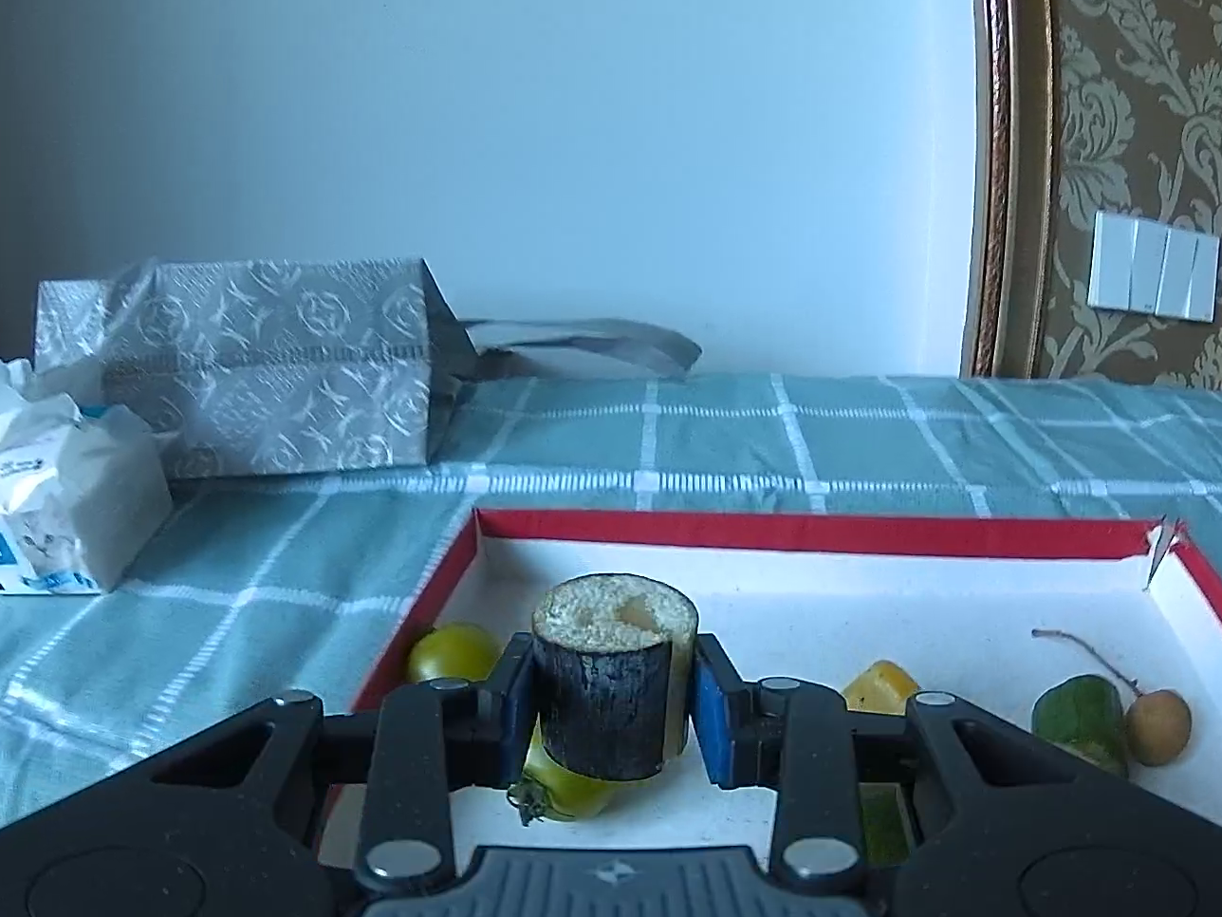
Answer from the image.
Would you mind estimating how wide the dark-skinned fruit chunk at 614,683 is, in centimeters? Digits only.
2.7
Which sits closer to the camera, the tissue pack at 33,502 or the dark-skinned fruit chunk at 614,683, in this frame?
dark-skinned fruit chunk
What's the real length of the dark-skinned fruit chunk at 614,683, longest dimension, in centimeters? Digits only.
4.2
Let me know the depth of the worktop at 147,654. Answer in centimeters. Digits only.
25.3
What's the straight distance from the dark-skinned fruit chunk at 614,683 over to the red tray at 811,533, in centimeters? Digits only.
17.4
